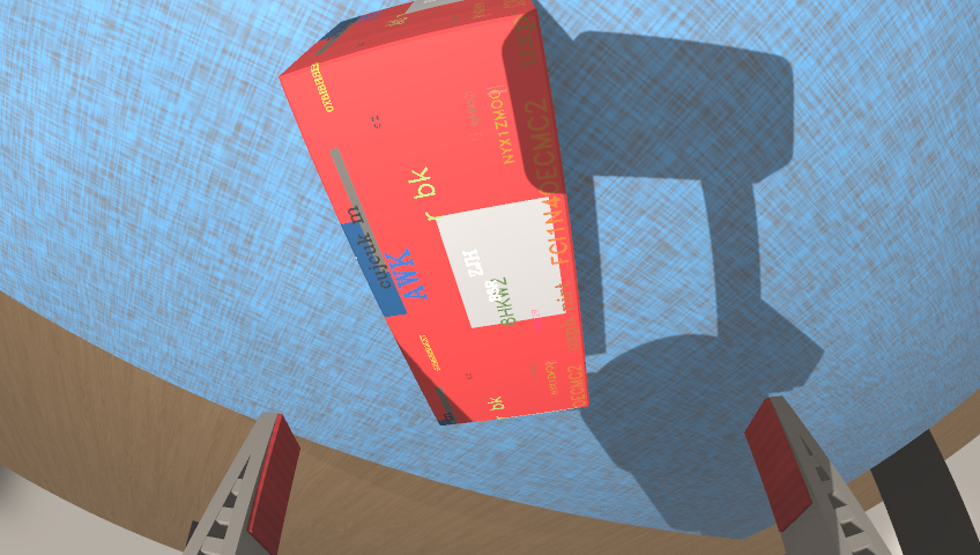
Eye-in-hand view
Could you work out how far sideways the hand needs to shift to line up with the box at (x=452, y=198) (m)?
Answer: left: 0.018 meters
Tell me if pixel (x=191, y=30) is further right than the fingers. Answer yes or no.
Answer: no
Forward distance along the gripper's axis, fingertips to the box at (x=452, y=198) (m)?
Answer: 0.052 meters
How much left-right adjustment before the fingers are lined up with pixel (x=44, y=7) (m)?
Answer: left: 0.194 meters
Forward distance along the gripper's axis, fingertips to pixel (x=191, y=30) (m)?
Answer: 0.115 meters
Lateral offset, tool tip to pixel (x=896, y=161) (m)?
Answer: right: 0.194 meters
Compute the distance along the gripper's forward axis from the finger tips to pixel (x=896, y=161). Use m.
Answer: 0.116 meters
